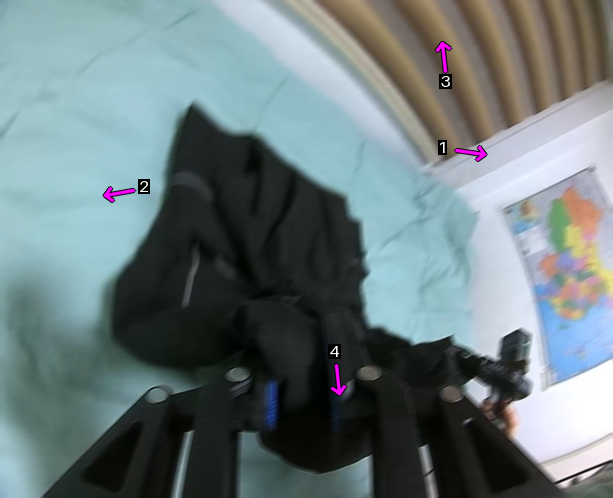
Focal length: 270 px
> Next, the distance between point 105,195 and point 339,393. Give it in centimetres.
around 32.2 cm
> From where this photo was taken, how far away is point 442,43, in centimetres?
around 63.6 cm
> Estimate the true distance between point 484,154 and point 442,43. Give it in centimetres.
around 67.0 cm
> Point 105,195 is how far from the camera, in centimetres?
around 24.6 cm
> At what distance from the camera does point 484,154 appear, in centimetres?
around 108.5 cm
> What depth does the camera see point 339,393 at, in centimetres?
around 6.9 cm
